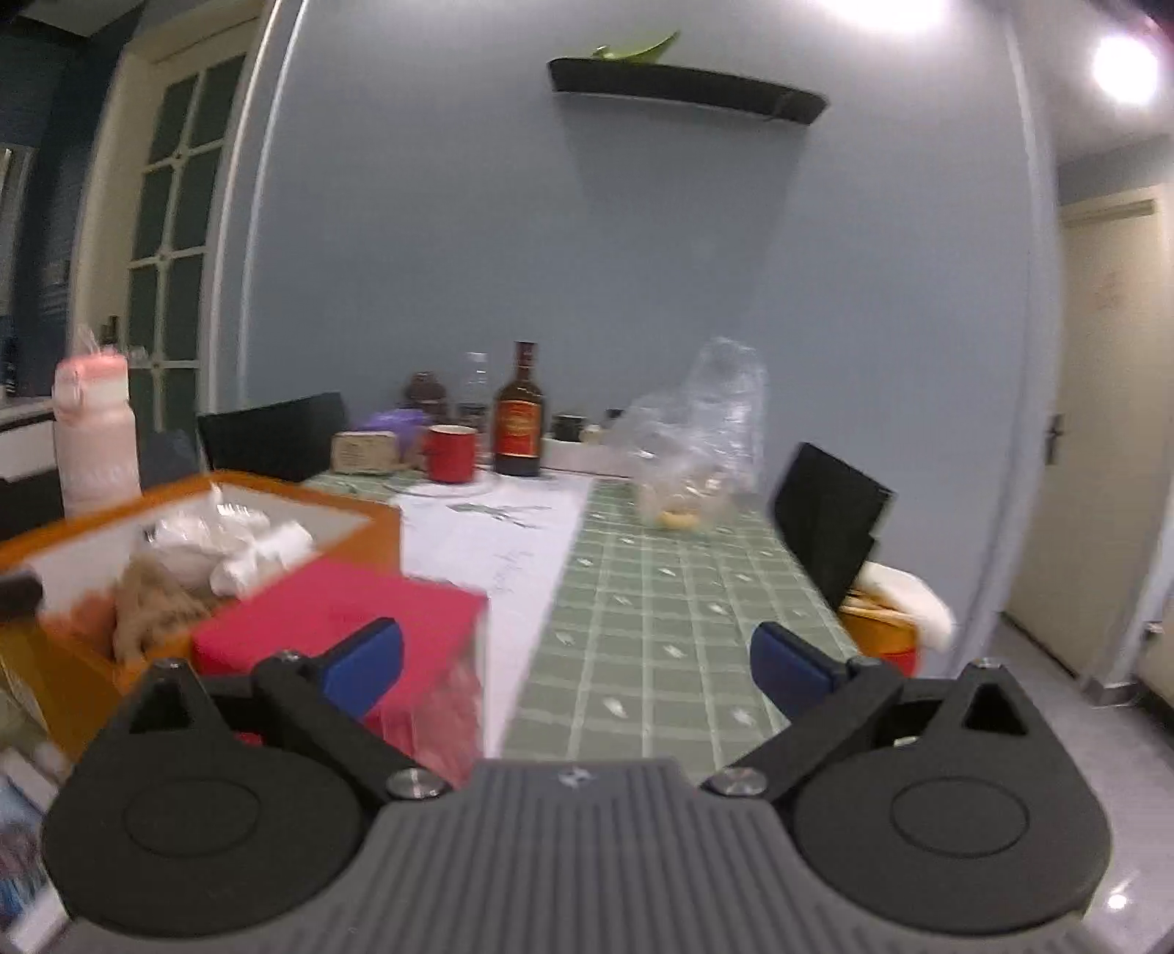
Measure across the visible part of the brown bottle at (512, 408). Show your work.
Real size ≈ 9.1 cm
Opposite edges: (495, 408), (544, 410)
Apparent size = √((544 - 495)² + (410 - 408)²) = 49 px
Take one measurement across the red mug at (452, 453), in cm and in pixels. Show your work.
Real size ≈ 8.8 cm
Opposite edges: (424, 452), (475, 455)
Apparent size = √((475 - 424)² + (455 - 452)²) = 51 px
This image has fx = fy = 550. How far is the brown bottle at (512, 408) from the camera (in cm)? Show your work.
Depth = focal length × real size / apparent size = 550 × 9.1 / 49 = 102.1 cm
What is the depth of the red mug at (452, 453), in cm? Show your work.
Depth = focal length × real size / apparent size = 550 × 8.8 / 51 = 94.9 cm
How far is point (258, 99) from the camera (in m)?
0.999
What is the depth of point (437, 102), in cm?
100.0
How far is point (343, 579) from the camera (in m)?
0.287
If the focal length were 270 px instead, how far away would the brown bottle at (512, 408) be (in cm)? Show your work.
Depth = focal length × real size / apparent size = 270 × 9.1 / 49 = 50.1 cm
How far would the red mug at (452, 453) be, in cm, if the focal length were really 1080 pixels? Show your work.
Depth = focal length × real size / apparent size = 1080 × 8.8 / 51 = 186.4 cm
